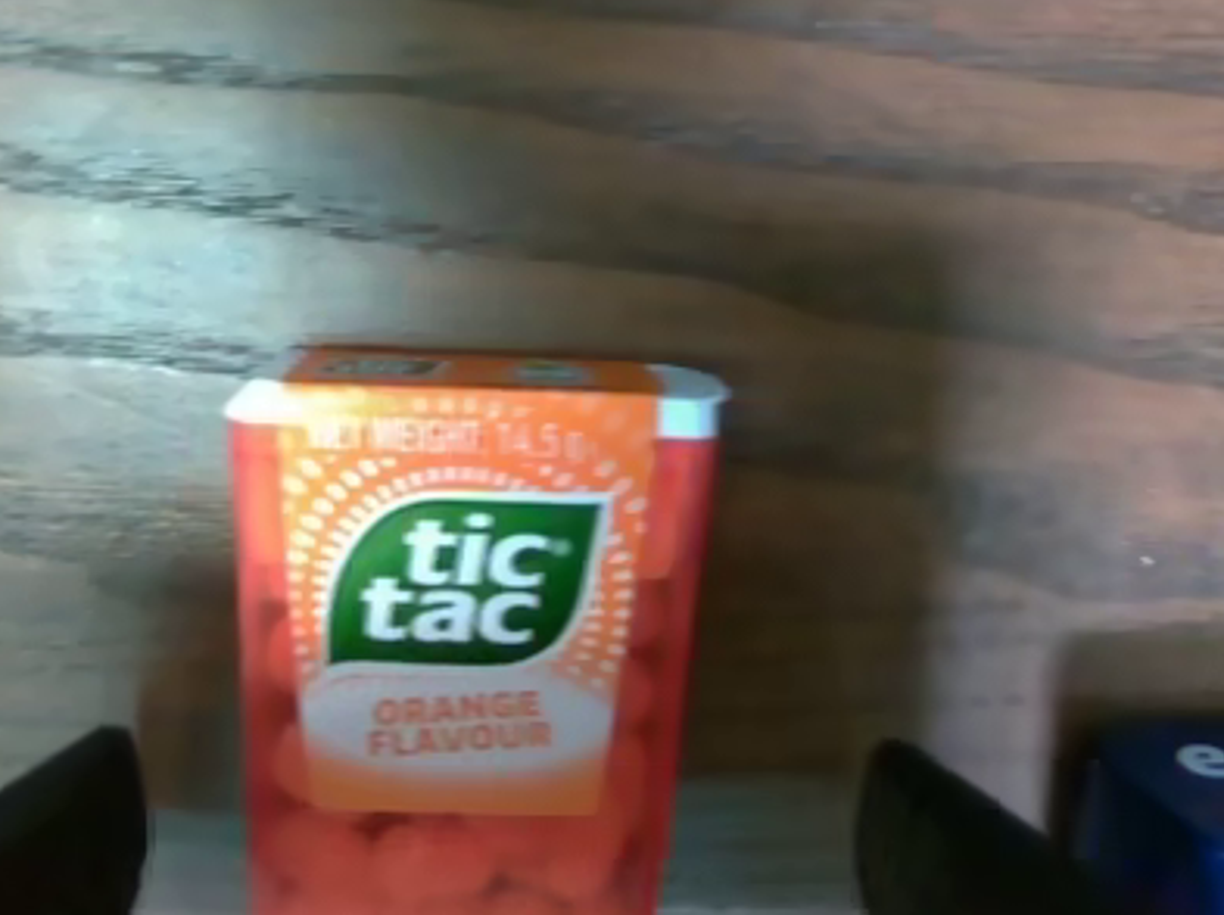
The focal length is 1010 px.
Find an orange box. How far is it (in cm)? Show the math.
Location: (471, 487)
Edge pixels: (241, 666), (686, 666)
Span in the image = 686 - 241 = 445 px
True span ≈ 3.8 cm
Distance from the camera = focal length * true span / span in the image = 1010 * 3.8 / 445 = 8.6 cm
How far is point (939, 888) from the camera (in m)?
0.074
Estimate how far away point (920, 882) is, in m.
0.076
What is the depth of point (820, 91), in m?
0.093
